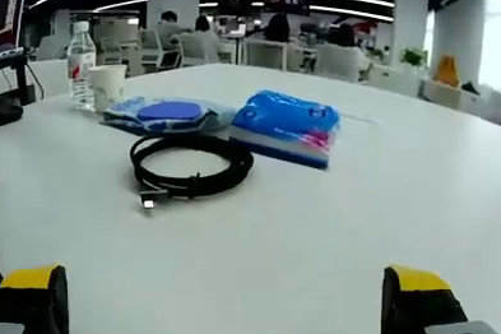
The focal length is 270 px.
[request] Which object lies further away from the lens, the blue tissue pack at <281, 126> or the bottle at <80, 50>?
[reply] The bottle.
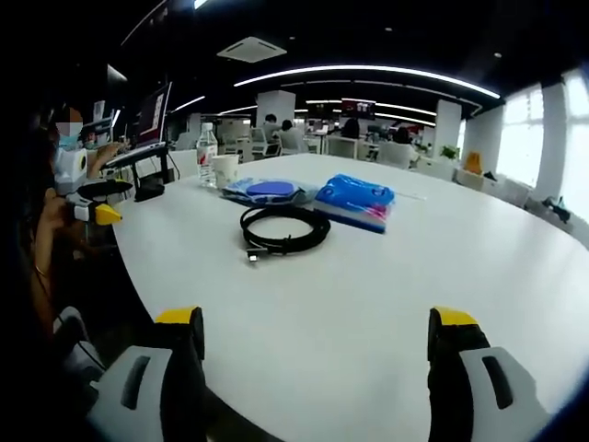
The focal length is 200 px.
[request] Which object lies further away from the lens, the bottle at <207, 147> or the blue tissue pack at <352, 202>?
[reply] The bottle.
